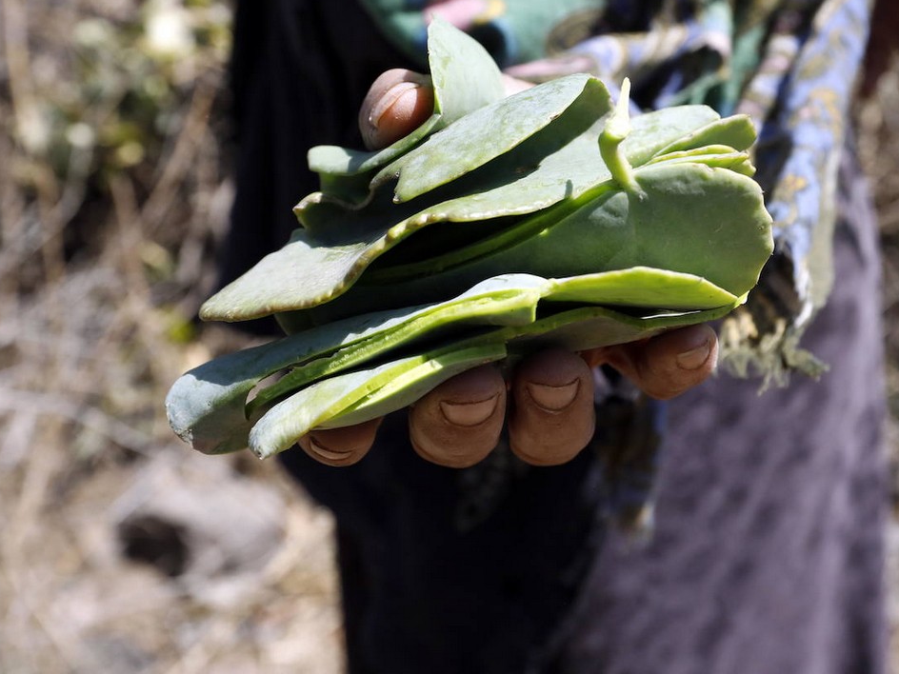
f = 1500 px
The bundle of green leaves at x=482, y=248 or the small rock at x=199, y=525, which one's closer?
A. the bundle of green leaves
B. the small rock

A. the bundle of green leaves

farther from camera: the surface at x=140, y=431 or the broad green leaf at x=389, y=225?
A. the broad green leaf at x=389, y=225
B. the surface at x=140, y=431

B. the surface at x=140, y=431

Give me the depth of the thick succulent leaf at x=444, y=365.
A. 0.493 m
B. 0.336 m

B. 0.336 m

